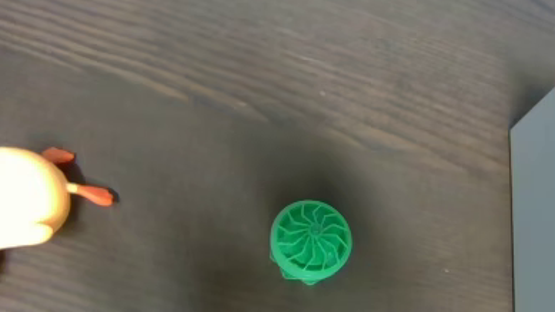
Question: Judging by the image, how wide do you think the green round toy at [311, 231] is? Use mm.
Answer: ~51 millimetres.

